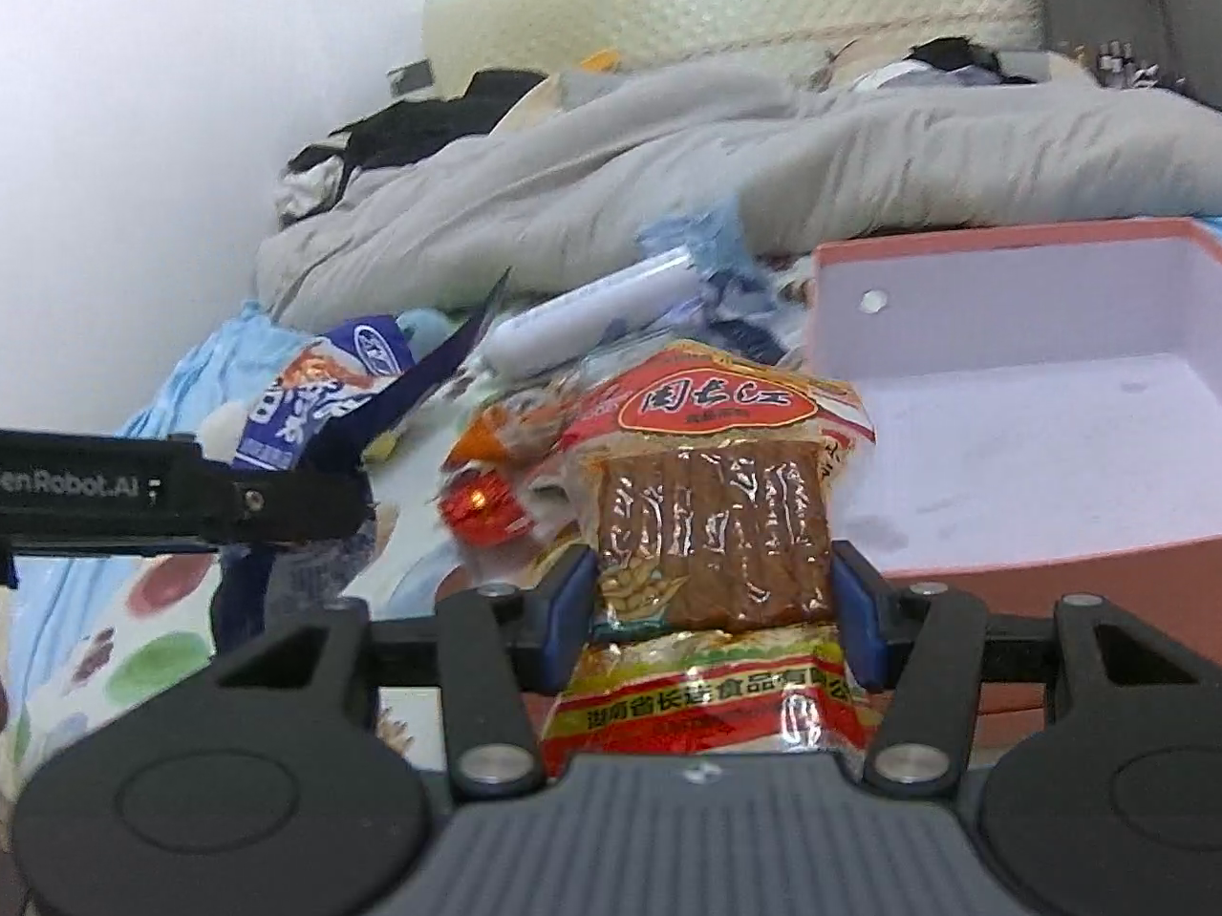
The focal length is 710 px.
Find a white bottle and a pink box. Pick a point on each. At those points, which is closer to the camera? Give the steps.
White bottle: pixel (548, 335), depth ≈ 65.6 cm
Pink box: pixel (1105, 409), depth ≈ 46.6 cm
Comparison: 46.6 < 65.6
Closer to the camera: pink box
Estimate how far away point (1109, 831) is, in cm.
4.2
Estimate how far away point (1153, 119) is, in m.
0.731
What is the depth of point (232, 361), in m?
0.910
